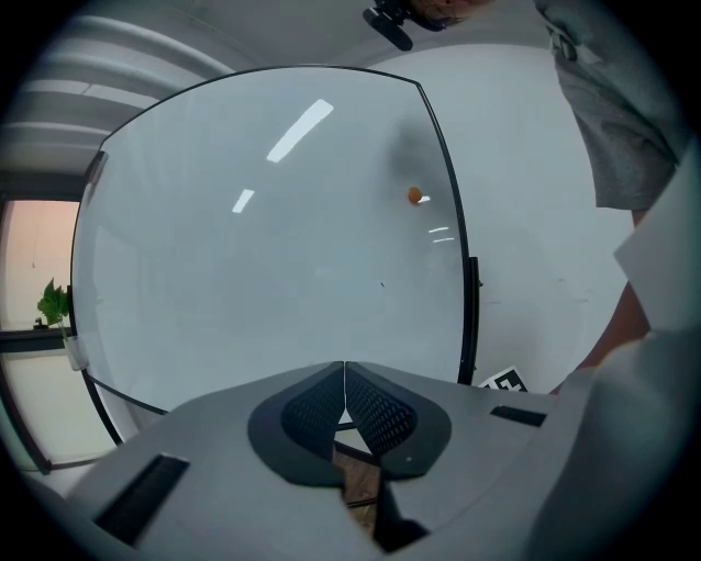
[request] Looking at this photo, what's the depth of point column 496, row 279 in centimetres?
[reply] 40.5
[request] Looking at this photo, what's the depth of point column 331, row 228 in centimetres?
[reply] 25.9
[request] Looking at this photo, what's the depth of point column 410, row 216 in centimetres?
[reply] 28.4
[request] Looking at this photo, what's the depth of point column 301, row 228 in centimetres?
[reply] 25.0
